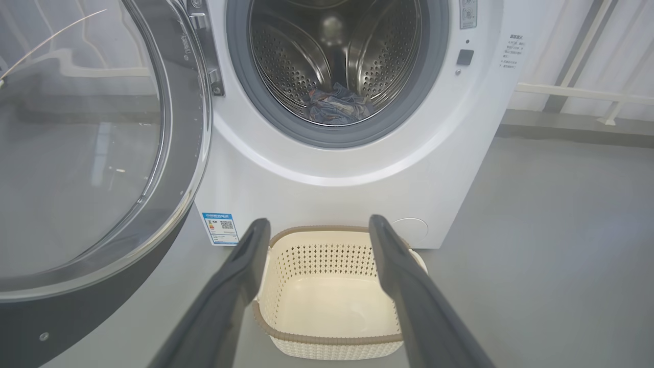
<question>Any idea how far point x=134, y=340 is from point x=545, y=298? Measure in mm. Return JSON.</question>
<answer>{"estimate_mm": 828}</answer>
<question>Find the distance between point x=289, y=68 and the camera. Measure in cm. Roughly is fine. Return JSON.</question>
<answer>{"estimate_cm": 65}</answer>
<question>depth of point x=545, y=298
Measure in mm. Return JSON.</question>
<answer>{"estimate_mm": 518}</answer>
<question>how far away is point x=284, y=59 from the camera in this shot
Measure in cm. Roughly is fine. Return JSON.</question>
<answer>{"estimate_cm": 64}</answer>
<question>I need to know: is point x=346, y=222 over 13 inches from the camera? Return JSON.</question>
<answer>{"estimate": true}</answer>
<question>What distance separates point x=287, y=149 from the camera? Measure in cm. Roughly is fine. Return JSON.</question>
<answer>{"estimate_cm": 45}</answer>
